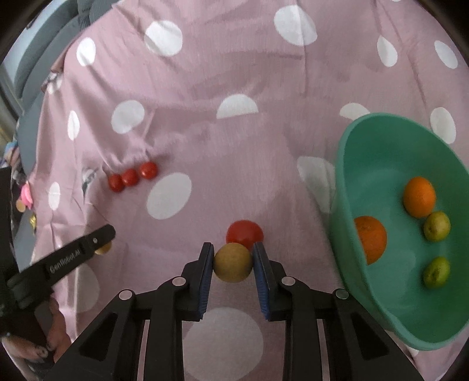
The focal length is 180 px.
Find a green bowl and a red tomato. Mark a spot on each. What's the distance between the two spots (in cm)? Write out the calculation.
Green bowl: pixel (383, 150), depth ≈ 13.7 cm
Red tomato: pixel (243, 232), depth ≈ 14.4 cm
Offset in the image plane ≈ 17.1 cm
Depth offset = 14.4 − 13.7 = 0.7 cm
Distance = √(offset in the image plane² + depth offset²) = √(17.1² + 0.7²) = 17.1 cm
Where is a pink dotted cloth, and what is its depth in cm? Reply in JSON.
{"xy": [241, 97], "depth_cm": 25.7}
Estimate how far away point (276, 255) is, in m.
0.147
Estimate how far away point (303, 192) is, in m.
0.141
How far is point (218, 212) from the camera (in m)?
0.190
